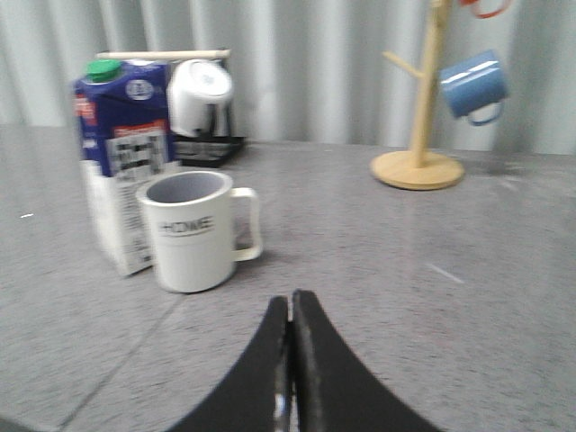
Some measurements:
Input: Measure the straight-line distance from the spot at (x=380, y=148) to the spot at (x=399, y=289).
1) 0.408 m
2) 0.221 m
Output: 1) 0.408 m
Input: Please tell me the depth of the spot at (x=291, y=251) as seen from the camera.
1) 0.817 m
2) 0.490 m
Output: 2) 0.490 m
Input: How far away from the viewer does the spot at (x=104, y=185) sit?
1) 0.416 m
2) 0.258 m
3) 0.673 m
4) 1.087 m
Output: 1) 0.416 m
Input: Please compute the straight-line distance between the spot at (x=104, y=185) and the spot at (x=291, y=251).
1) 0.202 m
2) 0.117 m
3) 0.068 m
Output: 1) 0.202 m
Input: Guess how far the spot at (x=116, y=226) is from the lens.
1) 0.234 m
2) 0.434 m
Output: 2) 0.434 m
